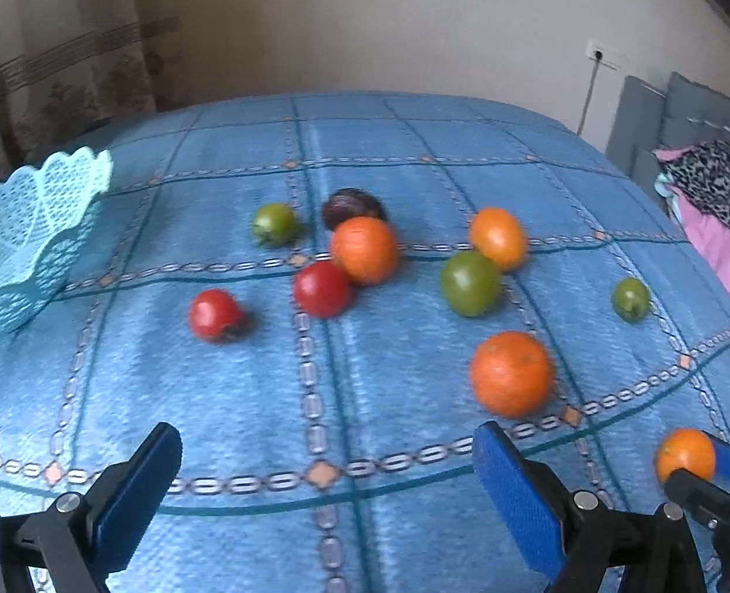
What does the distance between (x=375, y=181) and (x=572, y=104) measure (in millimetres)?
1374

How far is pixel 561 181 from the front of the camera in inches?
12.66

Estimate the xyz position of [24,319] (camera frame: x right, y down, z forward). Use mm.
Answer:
(-201, 8, 142)

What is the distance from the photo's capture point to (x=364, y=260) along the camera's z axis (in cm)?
18.4

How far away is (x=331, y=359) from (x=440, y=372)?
5.3cm

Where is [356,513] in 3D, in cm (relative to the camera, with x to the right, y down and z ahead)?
(-0.1, 8.3, 12.0)

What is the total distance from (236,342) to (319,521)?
95 millimetres

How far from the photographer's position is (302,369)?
0.164 meters

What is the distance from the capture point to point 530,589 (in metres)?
0.097

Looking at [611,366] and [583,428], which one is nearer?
[583,428]

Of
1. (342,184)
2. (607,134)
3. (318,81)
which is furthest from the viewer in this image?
(607,134)

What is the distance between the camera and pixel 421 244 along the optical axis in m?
0.235

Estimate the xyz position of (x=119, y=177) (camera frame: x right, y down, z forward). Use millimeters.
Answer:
(-236, -124, 281)

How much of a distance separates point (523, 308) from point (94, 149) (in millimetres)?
498

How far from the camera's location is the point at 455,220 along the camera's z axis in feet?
0.849

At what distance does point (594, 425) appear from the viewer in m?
0.151

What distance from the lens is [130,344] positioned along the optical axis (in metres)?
0.158

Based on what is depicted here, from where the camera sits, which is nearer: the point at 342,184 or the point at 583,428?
the point at 583,428

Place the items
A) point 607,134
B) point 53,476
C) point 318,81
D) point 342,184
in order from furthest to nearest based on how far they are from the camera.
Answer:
point 607,134, point 318,81, point 342,184, point 53,476

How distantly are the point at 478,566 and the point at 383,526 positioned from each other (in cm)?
4.3

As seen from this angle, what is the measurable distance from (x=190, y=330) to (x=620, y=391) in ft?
0.797

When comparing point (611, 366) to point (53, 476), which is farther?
point (611, 366)

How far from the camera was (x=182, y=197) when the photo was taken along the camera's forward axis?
0.257m
